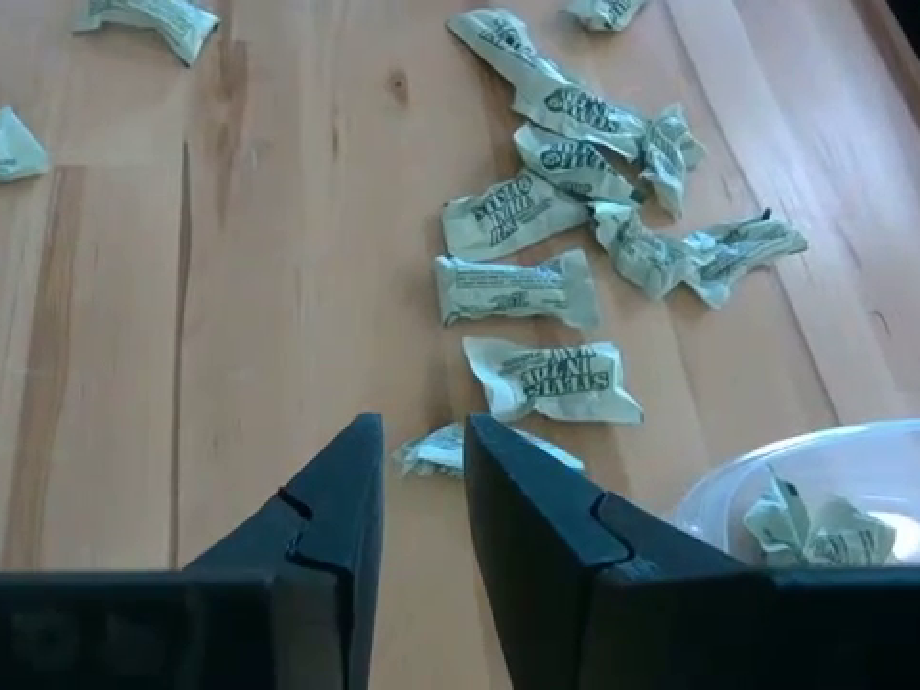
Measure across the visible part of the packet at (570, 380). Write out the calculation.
Actual span ≈ 4.8 cm
Edges: (477, 379), (621, 381)
Span in the image = sqrt((621 - 477)^2 + (381 - 379)^2) = 144 px
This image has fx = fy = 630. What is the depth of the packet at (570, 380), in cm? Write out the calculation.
Depth = focal length * actual span / span in the image = 630 * 4.8 / 144 = 21.0 cm
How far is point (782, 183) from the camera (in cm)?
26.6
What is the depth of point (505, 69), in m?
0.258
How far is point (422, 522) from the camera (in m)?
0.187
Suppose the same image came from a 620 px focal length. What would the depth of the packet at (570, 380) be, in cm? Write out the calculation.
Depth = focal length * actual span / span in the image = 620 * 4.8 / 144 = 20.7 cm
